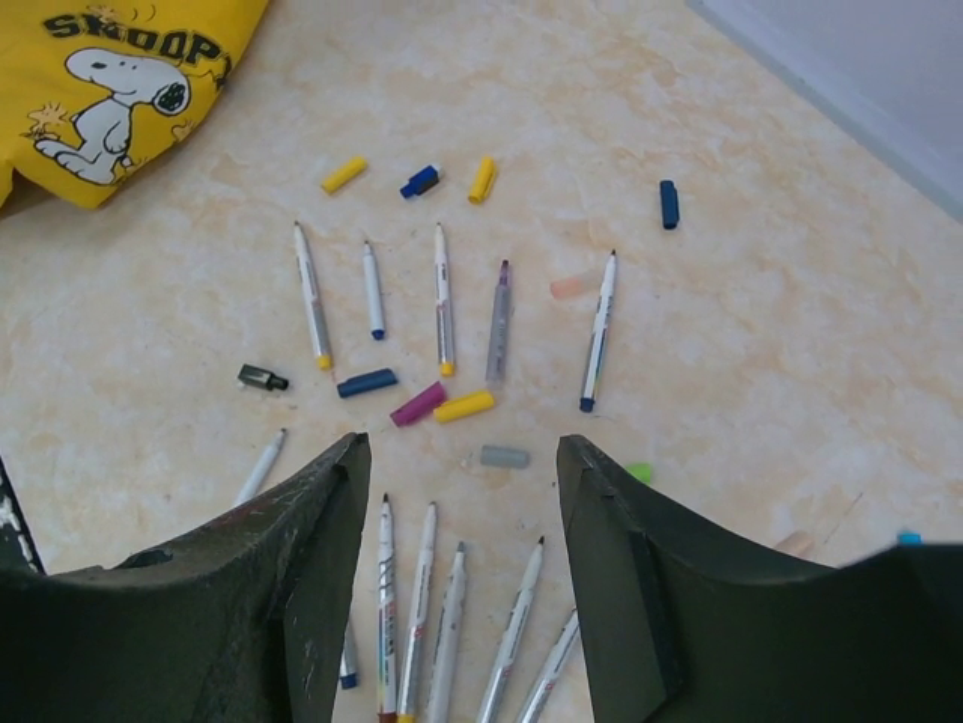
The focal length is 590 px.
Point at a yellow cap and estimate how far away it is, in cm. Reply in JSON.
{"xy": [476, 402], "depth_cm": 40.8}
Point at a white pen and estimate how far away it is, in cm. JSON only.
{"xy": [509, 643], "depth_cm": 35.0}
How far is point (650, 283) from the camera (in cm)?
45.3
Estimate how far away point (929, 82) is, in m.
0.469
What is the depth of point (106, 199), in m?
0.493
